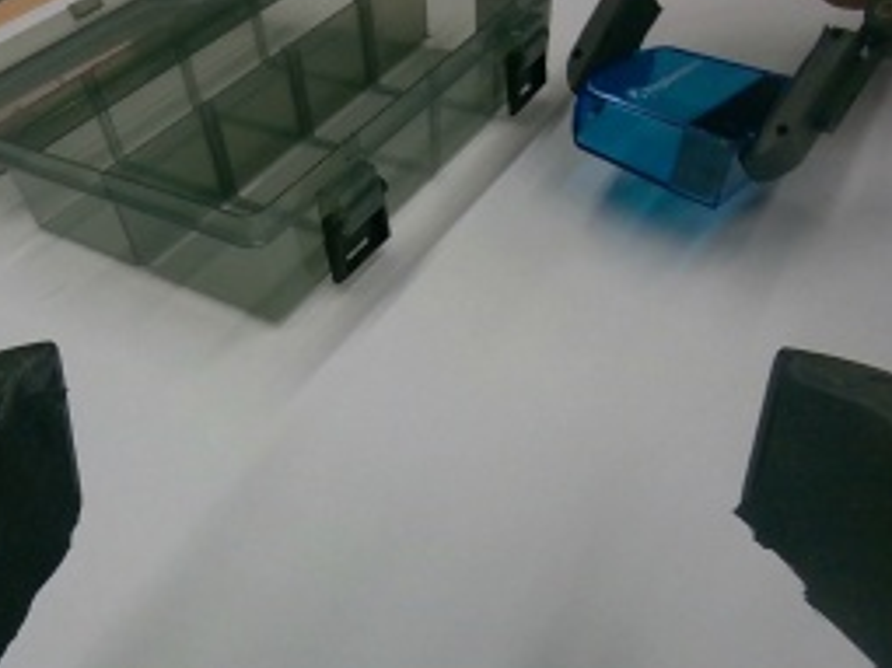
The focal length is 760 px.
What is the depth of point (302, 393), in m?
0.223
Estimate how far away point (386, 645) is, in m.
0.168
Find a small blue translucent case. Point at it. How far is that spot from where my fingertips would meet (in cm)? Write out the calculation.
Where the fingertips would meet: at (424, 426), depth ≈ 11.2 cm
Small blue translucent case: at (673, 106), depth ≈ 23.4 cm
Ahead = object depth − fingertip depth = 23.4 − 11.2 = 12.2 cm
Right of the fingertips ≈ 8.8 cm
Down from the fingertips ≈ -9.7 cm
Distance = √(ahead² + right² + down²) = √(12.2² + 8.8² + (-9.7)²) = 17.9 cm
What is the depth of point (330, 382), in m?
0.224
